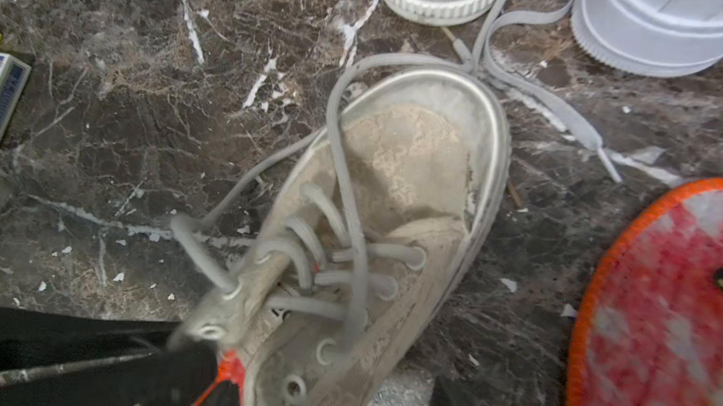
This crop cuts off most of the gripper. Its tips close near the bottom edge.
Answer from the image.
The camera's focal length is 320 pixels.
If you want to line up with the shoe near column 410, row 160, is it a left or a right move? Right.
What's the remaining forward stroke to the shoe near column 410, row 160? Roughly 0.077 m.
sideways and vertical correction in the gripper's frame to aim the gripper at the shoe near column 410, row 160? Right: 0.034 m / up: 0.043 m.
